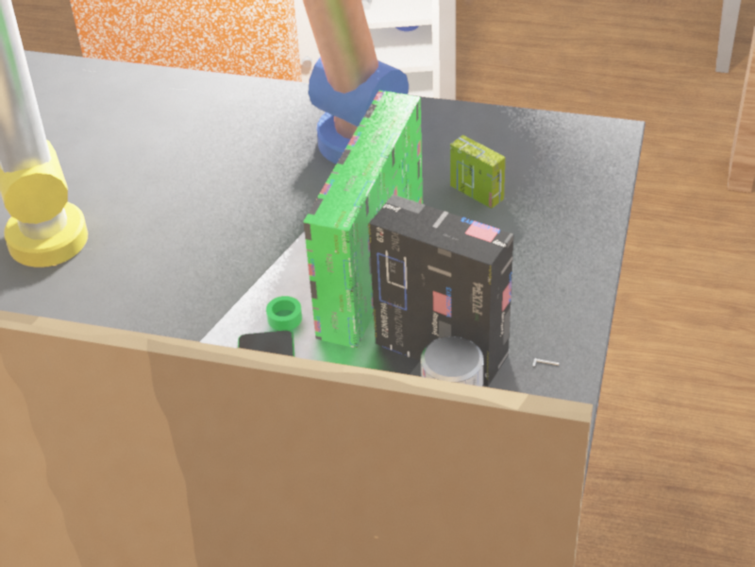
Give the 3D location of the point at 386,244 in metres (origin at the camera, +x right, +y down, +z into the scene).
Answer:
(0.011, -0.048, 1.596)

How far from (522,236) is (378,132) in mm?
288

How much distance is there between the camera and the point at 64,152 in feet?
6.761

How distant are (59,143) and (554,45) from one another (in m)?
2.112

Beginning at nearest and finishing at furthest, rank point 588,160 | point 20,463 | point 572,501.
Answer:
point 572,501, point 20,463, point 588,160

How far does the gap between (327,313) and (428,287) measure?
16.4 centimetres

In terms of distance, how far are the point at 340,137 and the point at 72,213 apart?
1.369 ft

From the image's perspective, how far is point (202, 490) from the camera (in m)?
1.289

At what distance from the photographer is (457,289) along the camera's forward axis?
5.195 ft

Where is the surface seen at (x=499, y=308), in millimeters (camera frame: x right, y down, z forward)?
(150, 31, 1610)

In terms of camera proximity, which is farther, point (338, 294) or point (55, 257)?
point (55, 257)

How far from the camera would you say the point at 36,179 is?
5.820 ft

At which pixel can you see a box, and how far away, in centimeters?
(440, 281), 158.9 centimeters

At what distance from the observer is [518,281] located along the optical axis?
1812 millimetres

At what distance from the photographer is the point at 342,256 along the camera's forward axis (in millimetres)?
1621

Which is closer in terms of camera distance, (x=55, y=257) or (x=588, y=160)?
(x=55, y=257)

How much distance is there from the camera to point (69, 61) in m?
2.242

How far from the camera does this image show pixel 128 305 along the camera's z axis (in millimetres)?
1808
